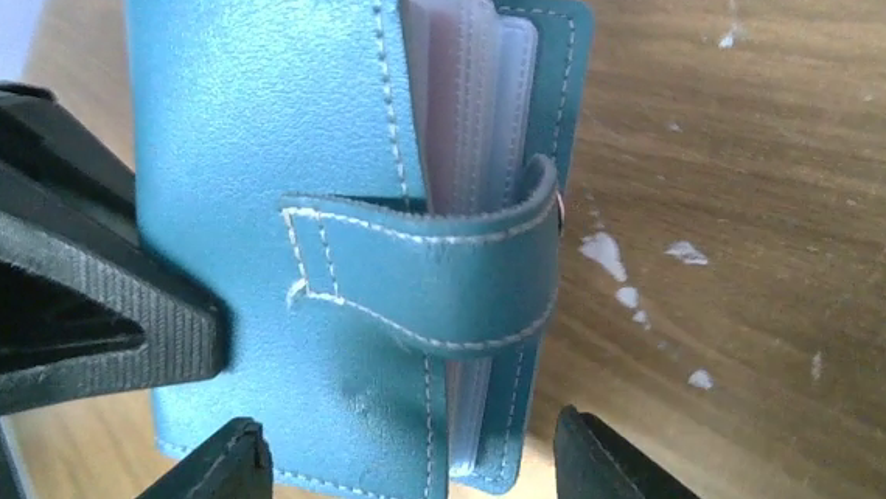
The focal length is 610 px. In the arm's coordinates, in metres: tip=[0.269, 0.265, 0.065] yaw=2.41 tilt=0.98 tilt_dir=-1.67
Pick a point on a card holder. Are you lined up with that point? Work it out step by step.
Card holder: at (369, 261)
Spot straight below the gripper: (446, 446)
Offset right in the image ≈ 0.004 m
Offset up in the image ≈ 0.027 m
Image right, in the arm's axes = (cos(yaw), sin(yaw)) = (cos(2.41), sin(2.41)) = (-0.744, 0.668)
Image up, in the arm's axes = (-sin(yaw), cos(yaw)) = (-0.668, -0.744)
Move = offset right × image right + offset up × image up = 0.004 × (-0.744, 0.668) + 0.027 × (-0.668, -0.744) = (-0.021, -0.017) m
Goal = tip + move = (0.269, 0.265) + (-0.021, -0.017) = (0.248, 0.248) m
Distance to move = √((-0.021)² + (-0.017)²) = 0.027 m
Lined up (within 0.02 m)? 0.027 ≥ 0.02, so no
